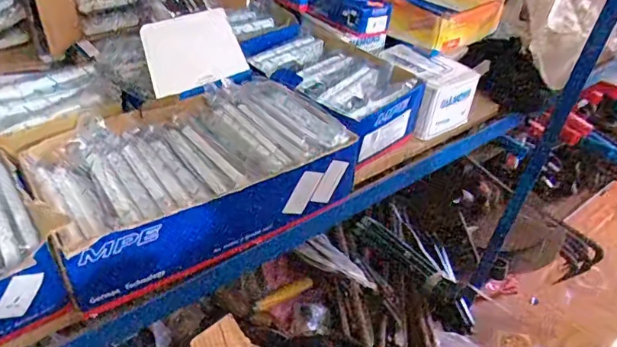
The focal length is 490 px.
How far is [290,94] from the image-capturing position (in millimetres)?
558

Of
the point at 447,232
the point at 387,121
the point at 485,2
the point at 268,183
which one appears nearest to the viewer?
the point at 268,183

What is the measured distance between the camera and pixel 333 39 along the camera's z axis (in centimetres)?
70.2

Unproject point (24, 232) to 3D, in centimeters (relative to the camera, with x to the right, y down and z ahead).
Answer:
(-21.7, 4.5, 37.0)

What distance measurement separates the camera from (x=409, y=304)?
104.4 centimetres

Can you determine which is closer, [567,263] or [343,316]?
[343,316]

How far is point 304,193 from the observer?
19.09 inches

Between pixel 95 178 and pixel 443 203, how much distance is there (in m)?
0.988

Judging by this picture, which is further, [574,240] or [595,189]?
[595,189]

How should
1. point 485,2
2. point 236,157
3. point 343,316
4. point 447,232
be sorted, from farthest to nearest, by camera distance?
point 447,232 → point 343,316 → point 485,2 → point 236,157

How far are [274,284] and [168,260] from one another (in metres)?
0.611

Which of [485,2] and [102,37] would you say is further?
[485,2]

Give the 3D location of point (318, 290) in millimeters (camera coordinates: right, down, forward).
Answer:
(21, 245, 1024)

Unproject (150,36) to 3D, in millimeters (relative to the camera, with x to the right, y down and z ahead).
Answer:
(-170, -147, 528)

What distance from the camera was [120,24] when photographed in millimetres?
625

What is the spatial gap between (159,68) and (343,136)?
0.707 feet

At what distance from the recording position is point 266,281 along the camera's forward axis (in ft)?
3.318

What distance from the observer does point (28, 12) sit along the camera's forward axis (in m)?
0.559

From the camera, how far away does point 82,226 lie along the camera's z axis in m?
0.405

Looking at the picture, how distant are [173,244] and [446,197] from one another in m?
0.972

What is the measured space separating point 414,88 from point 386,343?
59.2 centimetres

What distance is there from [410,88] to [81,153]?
37.8 centimetres

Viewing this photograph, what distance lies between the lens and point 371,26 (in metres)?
0.663
